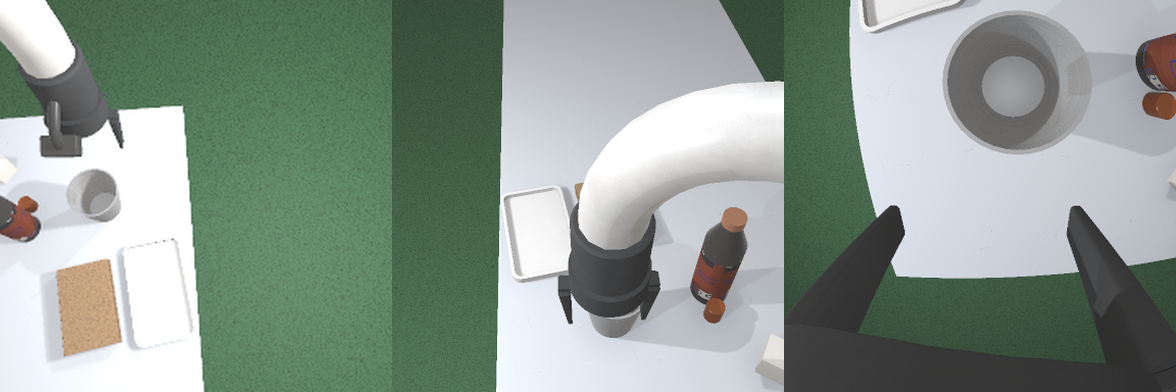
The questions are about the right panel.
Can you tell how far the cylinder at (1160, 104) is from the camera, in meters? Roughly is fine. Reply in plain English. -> The z-distance from the camera to the cylinder at (1160, 104) is 0.17 m.
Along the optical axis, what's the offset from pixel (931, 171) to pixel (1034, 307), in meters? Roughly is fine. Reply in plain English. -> Relative to pixel (931, 171), pixel (1034, 307) is further back by 0.90 m.
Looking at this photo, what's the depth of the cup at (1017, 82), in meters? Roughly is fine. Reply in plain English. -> The distance between the lens and the cup at (1017, 82) is 0.20 m.
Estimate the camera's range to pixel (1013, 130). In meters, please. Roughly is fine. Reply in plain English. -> Pixel (1013, 130) is at a depth of 0.18 m.
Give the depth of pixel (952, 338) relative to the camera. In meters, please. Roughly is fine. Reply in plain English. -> The camera sees pixel (952, 338) at a depth of 1.31 m.
